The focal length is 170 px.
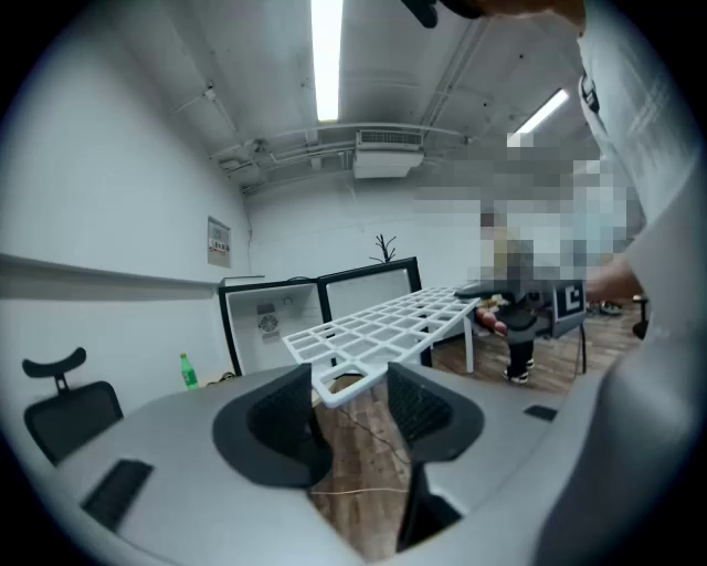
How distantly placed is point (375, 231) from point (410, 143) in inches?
51.57

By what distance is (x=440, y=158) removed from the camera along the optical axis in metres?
2.081

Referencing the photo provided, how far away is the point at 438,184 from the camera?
247.2 cm

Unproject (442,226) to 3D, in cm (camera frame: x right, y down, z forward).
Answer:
(146.9, -93.2, 245.2)

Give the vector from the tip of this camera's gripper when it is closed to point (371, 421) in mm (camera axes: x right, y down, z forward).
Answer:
(156, 1126, 1060)

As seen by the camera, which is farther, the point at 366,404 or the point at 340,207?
the point at 340,207

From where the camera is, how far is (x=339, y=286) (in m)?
0.686

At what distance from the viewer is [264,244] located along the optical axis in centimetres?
225.3

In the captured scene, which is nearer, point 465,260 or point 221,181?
point 221,181

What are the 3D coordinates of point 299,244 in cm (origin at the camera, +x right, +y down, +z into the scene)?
(-75.1, -54.7, 229.1)

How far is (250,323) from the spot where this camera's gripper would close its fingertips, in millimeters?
777

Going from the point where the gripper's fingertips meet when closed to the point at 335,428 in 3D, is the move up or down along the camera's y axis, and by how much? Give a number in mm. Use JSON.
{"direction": "down", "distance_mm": 1163}

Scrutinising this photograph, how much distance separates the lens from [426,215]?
244.4 cm

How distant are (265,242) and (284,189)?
34.91 inches

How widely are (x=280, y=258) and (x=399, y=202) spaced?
1994mm

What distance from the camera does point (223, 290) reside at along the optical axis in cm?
48.4

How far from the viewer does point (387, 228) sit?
7.835 ft

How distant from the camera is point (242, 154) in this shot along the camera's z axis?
1.496m

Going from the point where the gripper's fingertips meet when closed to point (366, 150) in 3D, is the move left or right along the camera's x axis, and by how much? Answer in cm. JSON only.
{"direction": "right", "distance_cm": 16.6}

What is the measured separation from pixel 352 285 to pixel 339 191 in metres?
2.199

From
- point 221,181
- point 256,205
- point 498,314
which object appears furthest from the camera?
point 256,205

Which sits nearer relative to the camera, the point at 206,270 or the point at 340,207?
the point at 206,270

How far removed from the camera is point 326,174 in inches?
89.95

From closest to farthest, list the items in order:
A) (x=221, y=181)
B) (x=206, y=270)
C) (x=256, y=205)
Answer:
(x=206, y=270) → (x=221, y=181) → (x=256, y=205)

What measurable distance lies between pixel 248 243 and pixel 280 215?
645mm

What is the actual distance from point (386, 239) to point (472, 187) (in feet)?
6.381

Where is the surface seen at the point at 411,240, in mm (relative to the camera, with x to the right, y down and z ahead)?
(895, -647, 2406)
